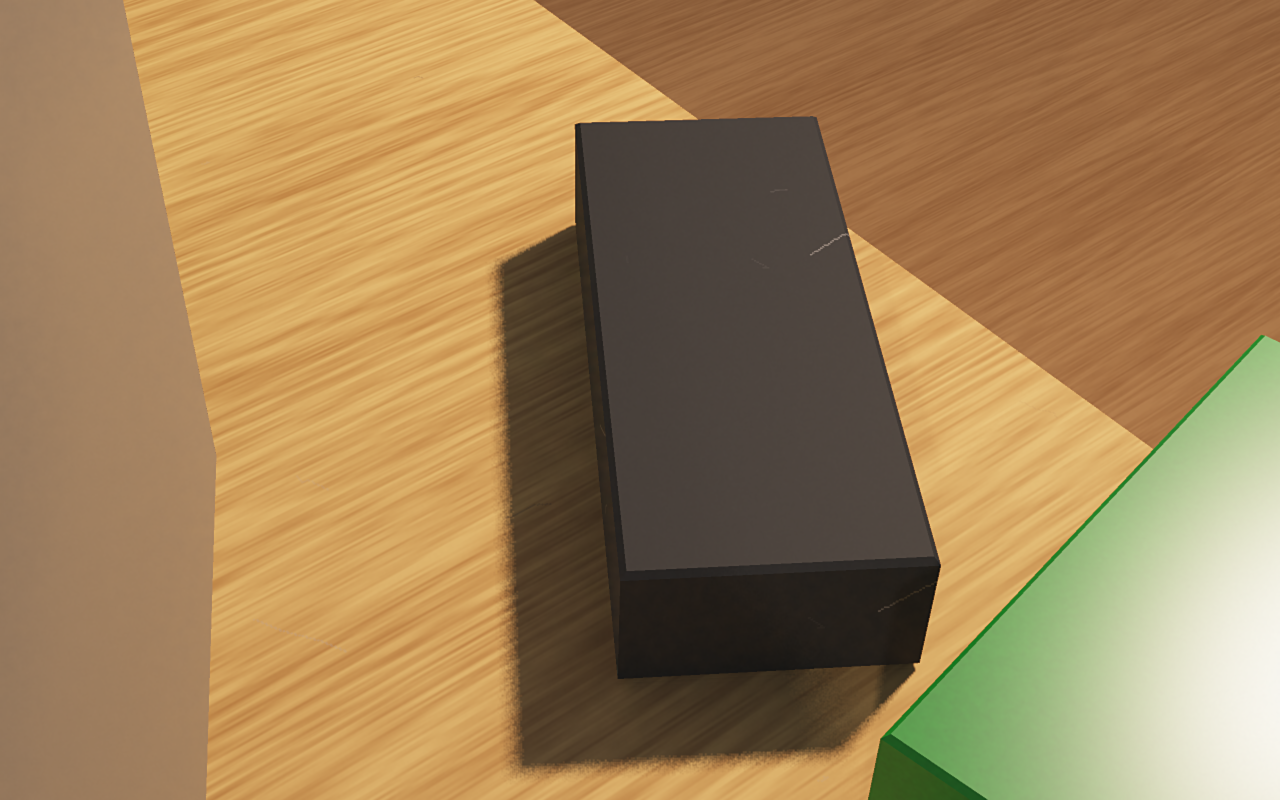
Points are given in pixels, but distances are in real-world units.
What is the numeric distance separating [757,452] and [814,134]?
7.1 cm

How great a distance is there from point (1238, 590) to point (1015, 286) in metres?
1.46

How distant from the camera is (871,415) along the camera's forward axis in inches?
8.72

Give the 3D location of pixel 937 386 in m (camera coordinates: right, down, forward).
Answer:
(0.044, -0.002, 0.256)

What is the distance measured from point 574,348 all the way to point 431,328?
2.2cm

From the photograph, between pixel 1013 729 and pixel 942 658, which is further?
pixel 942 658

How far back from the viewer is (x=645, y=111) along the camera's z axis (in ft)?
1.00

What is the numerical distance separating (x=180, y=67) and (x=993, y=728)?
21.0 centimetres

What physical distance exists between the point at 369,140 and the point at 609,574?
0.11 metres

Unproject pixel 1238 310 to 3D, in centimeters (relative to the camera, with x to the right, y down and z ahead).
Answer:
(55.1, -8.2, 158.6)

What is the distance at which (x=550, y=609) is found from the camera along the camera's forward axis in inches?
8.78

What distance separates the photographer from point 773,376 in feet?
0.74

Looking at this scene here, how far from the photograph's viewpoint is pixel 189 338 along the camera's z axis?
22.4cm

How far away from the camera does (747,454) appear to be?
216 mm

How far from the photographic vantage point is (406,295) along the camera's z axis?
268 mm

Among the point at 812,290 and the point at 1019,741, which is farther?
the point at 812,290

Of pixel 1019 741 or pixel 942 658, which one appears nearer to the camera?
pixel 1019 741

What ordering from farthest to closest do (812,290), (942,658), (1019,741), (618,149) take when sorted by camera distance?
1. (618,149)
2. (812,290)
3. (942,658)
4. (1019,741)

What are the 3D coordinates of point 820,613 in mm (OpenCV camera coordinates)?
(22, 26, 209)

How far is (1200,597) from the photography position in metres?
0.18

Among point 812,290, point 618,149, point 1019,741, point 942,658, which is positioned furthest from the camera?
point 618,149

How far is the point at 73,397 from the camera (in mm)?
144

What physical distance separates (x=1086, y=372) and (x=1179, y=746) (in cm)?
140.0
